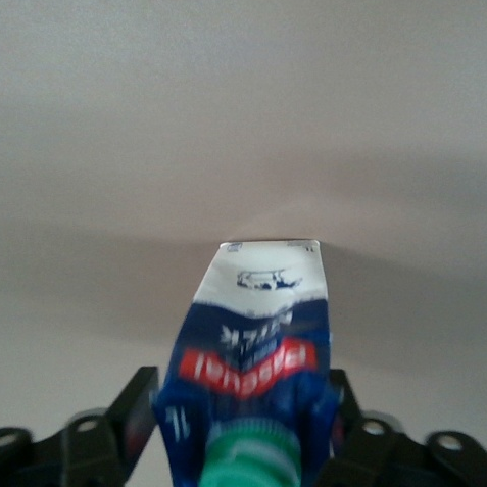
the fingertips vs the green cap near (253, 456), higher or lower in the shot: Higher.
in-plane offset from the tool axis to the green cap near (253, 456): Right by 0.5 cm, then down by 0.6 cm.
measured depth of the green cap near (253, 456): 12.8 cm.
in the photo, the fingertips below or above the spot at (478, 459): Above.
